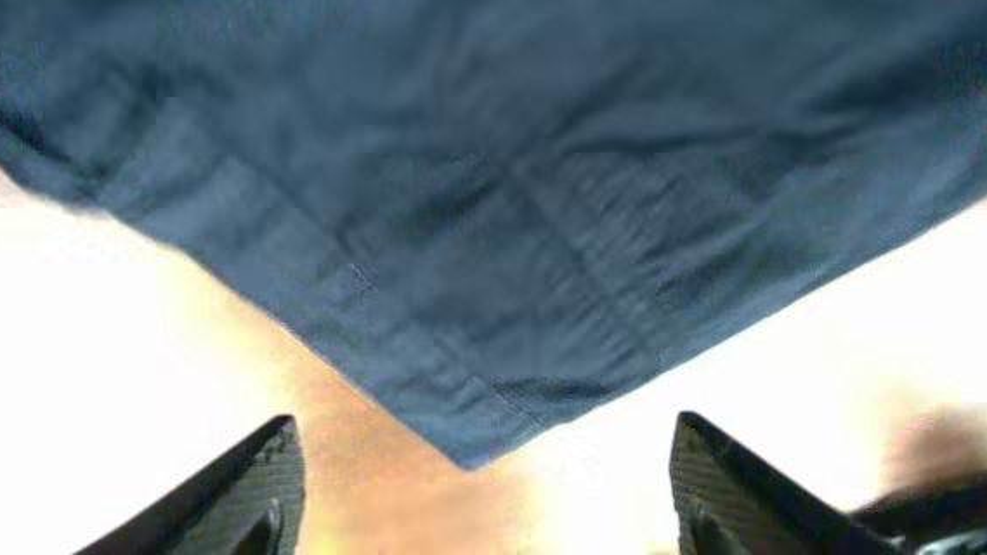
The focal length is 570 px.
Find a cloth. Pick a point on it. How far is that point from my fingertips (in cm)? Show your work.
Where the fingertips would meet: at (485, 443), depth ≈ 9.5 cm
Cloth: at (521, 148), depth ≈ 18.0 cm
Forward = object depth - fingertip depth = 18.0 - 9.5 = 8.5 cm
Right of the fingertips ≈ 1.1 cm
Down from the fingertips ≈ -6.4 cm
Total distance = sqrt(forward^2 + right^2 + down^2) = sqrt(8.5^2 + 1.1^2 + (-6.4)^2) = 10.7 cm
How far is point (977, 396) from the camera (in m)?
0.339
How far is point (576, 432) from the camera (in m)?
0.269
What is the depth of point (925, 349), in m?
0.298
